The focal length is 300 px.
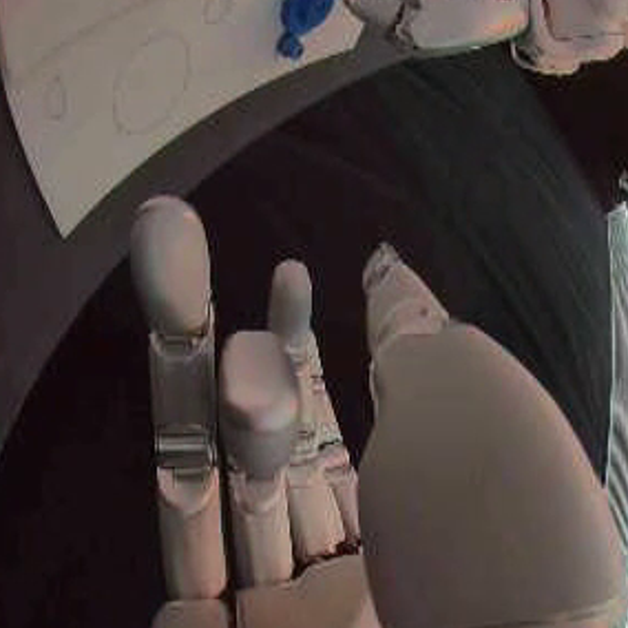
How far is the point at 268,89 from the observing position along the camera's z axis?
0.31 m

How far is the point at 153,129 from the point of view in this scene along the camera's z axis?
0.21 m

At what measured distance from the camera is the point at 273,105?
339 mm

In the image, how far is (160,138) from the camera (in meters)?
0.23

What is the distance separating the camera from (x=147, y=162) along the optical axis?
0.761 feet

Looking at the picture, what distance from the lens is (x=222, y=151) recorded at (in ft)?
1.06

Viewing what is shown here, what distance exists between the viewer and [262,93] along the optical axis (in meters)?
0.31
